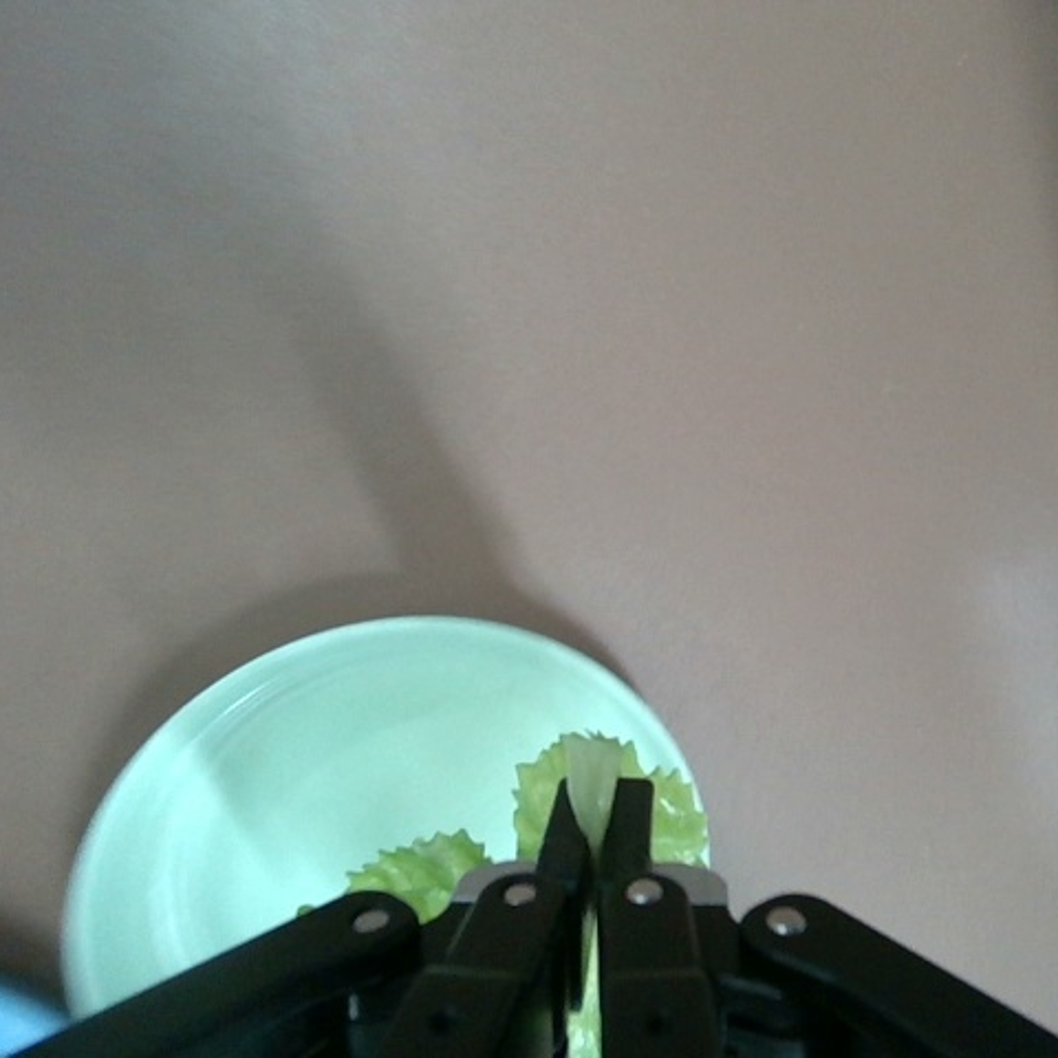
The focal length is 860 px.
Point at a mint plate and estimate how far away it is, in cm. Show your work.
Position in the image: (278, 770)
Edge pixels: (73, 871), (609, 673)
Apparent size = sqrt((609 - 73)**2 + (871 - 673)**2) = 571 px
True size ~ 16.7 cm
Depth = focal length * true size / apparent size = 860 * 16.7 / 571 = 25.2 cm
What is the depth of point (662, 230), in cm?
29.1
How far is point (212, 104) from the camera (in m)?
0.25
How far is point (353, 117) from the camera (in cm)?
26.0
